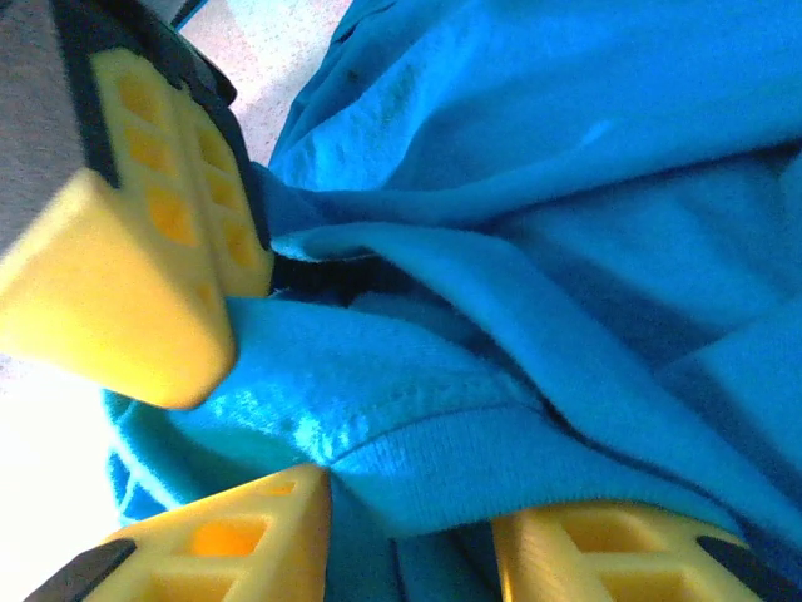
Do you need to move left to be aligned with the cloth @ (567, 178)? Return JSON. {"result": false}
